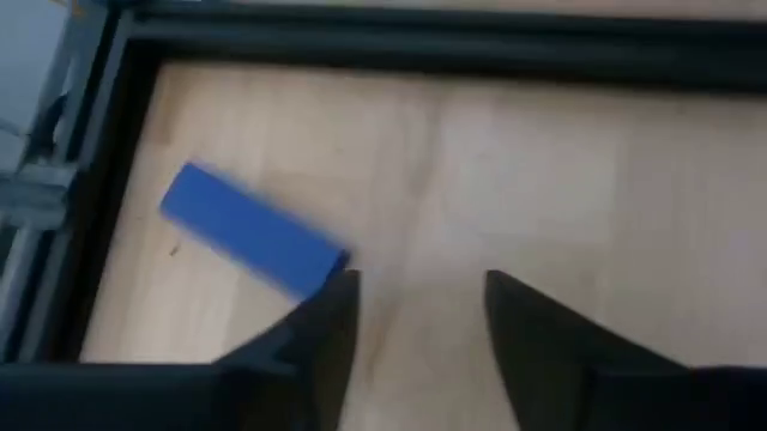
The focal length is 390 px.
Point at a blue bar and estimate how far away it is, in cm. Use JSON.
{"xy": [251, 230], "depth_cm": 14.9}
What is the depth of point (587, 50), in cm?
14.5
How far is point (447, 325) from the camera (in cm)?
14.7
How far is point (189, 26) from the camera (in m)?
0.171
